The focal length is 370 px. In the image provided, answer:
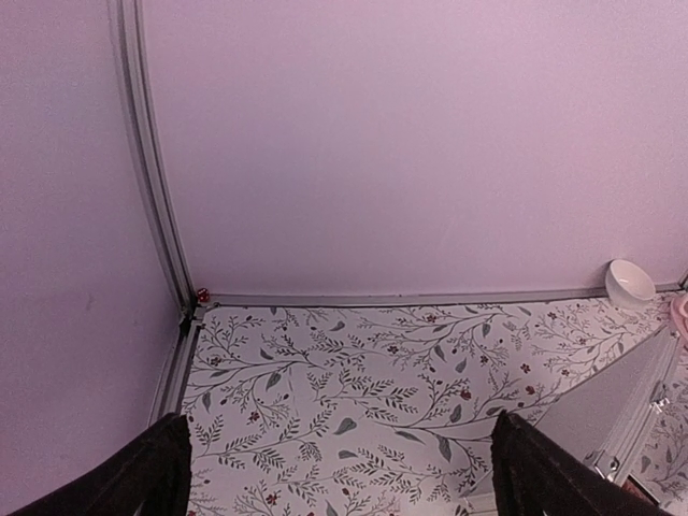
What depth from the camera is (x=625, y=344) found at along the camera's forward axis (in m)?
0.53

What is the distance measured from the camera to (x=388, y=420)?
437 millimetres

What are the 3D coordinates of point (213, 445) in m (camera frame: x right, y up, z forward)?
(-0.158, -0.239, 0.393)

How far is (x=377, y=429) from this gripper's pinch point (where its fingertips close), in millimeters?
377

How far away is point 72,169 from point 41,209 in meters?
0.06

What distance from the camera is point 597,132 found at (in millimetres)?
446

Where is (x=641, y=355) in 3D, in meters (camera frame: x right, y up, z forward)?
(0.277, -0.094, 0.250)

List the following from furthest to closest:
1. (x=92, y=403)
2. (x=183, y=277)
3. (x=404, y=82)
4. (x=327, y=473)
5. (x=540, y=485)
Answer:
(x=183, y=277)
(x=404, y=82)
(x=327, y=473)
(x=92, y=403)
(x=540, y=485)

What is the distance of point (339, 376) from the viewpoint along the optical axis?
488 mm

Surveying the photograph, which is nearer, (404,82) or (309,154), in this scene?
(404,82)

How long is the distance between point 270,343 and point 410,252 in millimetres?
259

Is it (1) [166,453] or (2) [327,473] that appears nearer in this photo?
(1) [166,453]

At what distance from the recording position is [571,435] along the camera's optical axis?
24.6cm

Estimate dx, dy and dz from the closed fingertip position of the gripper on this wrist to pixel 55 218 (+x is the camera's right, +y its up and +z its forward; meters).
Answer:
(-0.267, 0.084, 0.176)

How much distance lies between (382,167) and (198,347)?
37.3cm

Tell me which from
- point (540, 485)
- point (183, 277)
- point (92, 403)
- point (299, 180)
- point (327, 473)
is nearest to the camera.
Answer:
point (540, 485)

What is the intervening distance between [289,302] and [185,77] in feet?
1.23

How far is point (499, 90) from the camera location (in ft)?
1.36

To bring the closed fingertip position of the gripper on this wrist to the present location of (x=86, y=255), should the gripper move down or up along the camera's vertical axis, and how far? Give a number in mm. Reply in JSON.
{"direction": "up", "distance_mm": 49}

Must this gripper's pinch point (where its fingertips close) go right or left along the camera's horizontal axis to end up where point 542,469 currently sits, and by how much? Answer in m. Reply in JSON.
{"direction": "right", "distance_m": 0.045}

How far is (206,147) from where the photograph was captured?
0.45 meters

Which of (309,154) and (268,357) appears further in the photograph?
(268,357)

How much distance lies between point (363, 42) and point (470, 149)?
204 millimetres

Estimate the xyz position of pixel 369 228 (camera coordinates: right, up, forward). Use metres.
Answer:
(0.043, 0.037, 0.544)

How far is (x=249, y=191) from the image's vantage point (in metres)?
0.49

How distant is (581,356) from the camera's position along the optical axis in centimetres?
51.1

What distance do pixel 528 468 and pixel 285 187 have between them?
0.46 meters
